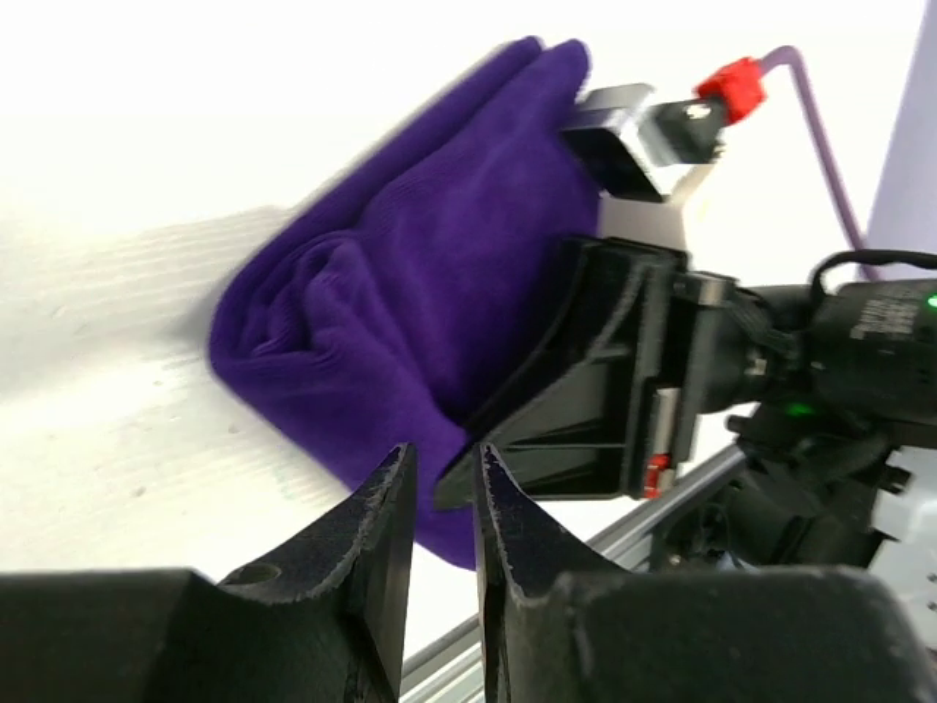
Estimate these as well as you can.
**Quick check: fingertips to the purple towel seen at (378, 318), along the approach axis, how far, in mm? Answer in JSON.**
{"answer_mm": 63}

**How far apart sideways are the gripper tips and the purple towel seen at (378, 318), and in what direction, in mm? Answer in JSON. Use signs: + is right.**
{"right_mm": -26}

